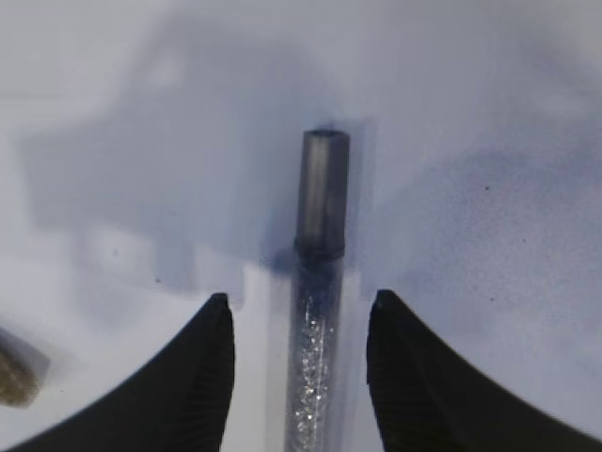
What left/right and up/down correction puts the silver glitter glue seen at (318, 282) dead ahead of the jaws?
About 0.5cm right and 0.4cm up.

